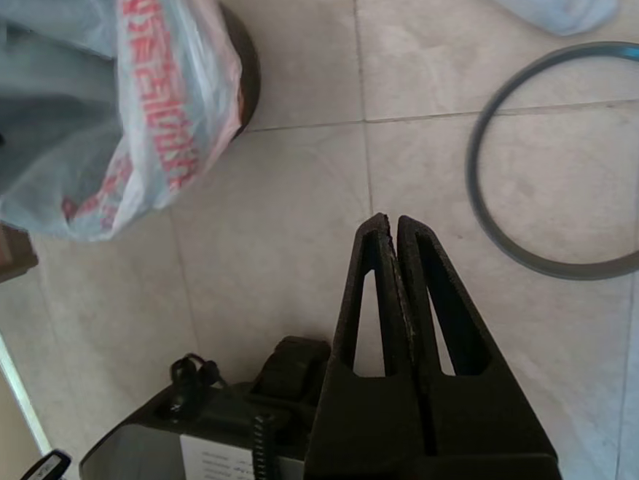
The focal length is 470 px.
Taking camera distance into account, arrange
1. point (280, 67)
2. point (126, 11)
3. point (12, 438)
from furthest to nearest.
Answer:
point (12, 438) > point (280, 67) > point (126, 11)

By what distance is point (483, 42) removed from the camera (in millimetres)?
492

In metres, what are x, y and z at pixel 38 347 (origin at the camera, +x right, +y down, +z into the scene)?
(-0.522, 0.201, 0.916)

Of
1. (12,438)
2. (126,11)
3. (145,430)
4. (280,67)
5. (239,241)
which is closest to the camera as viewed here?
(126,11)

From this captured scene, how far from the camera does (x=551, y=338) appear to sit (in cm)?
55.4

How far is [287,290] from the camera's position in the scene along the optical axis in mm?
676

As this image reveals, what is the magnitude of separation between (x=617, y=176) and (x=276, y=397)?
447 millimetres

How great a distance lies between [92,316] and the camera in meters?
0.836

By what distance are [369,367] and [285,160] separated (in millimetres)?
306

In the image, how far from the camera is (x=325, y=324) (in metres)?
0.669

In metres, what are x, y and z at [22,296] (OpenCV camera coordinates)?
(-0.534, 0.103, 0.890)

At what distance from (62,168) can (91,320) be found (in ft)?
1.488

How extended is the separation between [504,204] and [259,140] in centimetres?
31.8

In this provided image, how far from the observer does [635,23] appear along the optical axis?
436mm

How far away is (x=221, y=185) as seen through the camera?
26.20 inches

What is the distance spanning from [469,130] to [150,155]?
0.341 meters

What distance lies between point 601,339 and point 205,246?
0.543m

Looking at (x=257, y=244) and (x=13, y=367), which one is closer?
(x=257, y=244)

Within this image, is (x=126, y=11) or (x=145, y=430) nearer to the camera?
(x=126, y=11)

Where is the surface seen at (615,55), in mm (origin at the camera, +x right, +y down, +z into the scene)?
(297, -185, 448)

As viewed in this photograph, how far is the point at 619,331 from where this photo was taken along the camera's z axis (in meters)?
0.521

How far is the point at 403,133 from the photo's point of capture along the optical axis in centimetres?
55.1

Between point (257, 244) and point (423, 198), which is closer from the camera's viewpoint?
point (423, 198)
